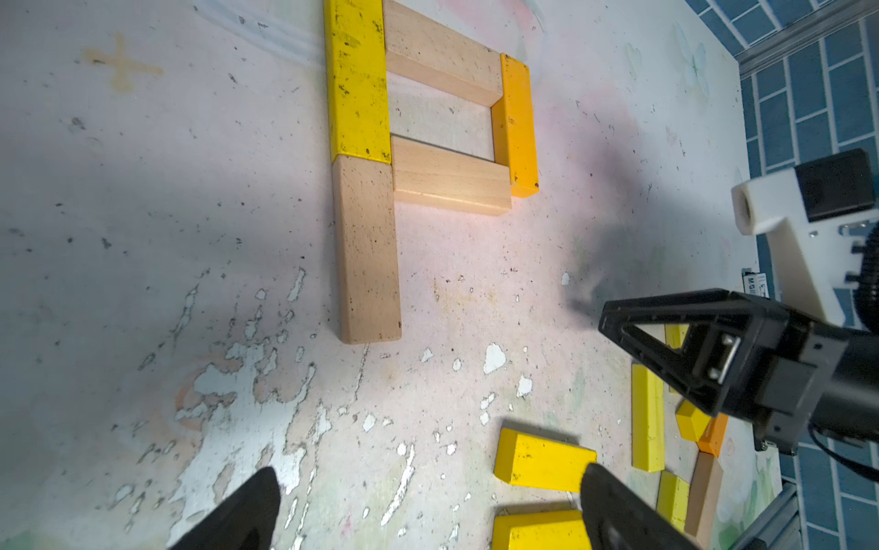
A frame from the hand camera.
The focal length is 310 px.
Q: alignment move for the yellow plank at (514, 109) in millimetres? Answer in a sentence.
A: Adjust 60 millimeters to the right and 99 millimeters up.
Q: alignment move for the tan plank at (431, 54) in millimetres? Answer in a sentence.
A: Adjust 1 millimeter to the right and 125 millimeters up.
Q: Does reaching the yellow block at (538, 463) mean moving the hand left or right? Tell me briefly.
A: Right, I think.
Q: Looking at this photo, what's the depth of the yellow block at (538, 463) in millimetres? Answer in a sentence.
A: It's 204 millimeters away.
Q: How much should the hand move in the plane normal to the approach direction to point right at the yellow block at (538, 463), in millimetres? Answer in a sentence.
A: The in-plane displacement from the gripper axis to the yellow block at (538, 463) amounts to 72 millimeters to the right and 97 millimeters down.
